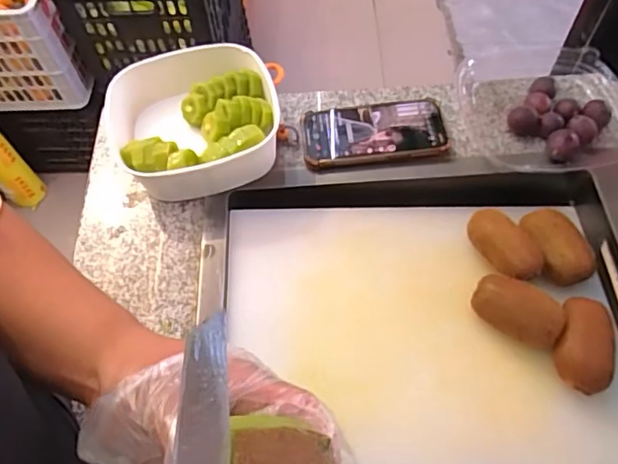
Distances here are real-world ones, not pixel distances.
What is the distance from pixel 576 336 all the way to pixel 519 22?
4.899 feet

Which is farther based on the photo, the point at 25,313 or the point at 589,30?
the point at 589,30

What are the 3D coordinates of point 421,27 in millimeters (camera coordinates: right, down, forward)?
(388, -700, 1806)

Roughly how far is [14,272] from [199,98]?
1.075 ft

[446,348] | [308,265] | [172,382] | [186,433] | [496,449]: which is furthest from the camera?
[308,265]

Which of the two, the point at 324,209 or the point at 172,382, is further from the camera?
the point at 324,209

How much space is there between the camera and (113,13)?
1252 mm

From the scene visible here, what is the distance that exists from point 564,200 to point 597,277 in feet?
0.343

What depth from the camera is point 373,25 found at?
6.254 ft

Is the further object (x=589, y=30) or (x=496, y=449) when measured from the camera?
(x=589, y=30)

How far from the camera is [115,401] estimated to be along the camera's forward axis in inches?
10.29

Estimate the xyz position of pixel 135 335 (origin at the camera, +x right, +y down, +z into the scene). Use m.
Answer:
(-0.100, 0.059, 0.307)

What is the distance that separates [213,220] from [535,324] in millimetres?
323

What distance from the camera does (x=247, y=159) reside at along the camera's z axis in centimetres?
52.4

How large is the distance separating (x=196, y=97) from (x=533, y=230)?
1.262 ft

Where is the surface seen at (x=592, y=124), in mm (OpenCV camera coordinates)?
(284, -107, 523)

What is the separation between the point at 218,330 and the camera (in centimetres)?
22.7

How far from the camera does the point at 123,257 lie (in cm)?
53.5

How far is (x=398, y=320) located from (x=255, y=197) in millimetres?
197

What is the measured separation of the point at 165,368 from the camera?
26.9 cm

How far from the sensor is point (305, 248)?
0.544m

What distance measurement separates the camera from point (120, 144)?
1.859 ft

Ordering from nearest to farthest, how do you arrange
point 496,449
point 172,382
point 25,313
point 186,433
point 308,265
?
point 186,433 → point 172,382 → point 25,313 → point 496,449 → point 308,265
